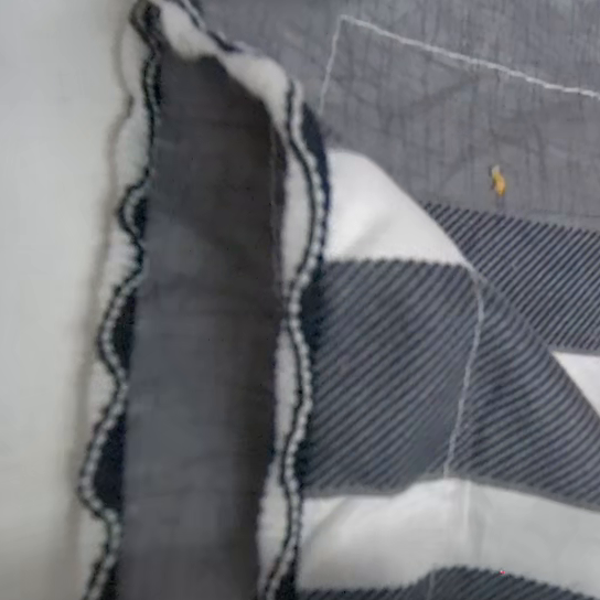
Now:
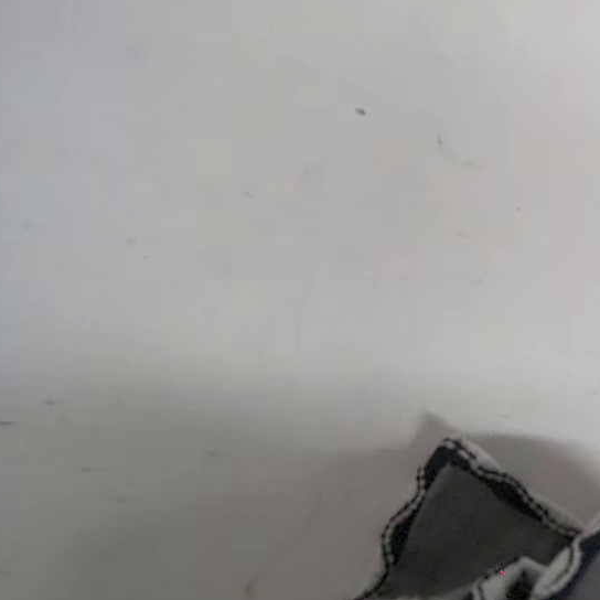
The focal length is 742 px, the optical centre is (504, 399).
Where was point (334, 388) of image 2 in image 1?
out of view
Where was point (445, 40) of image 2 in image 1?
out of view
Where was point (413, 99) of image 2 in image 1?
out of view
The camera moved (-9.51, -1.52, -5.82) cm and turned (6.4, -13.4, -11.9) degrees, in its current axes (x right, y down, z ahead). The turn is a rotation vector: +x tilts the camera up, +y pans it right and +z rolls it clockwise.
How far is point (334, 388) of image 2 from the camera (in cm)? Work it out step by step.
Match in image 1: out of view, so can't triangulate
Depth by eye: about 13.0 cm
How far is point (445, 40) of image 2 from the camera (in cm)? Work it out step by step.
Match in image 1: out of view, so can't triangulate
Depth by eye: about 15.6 cm
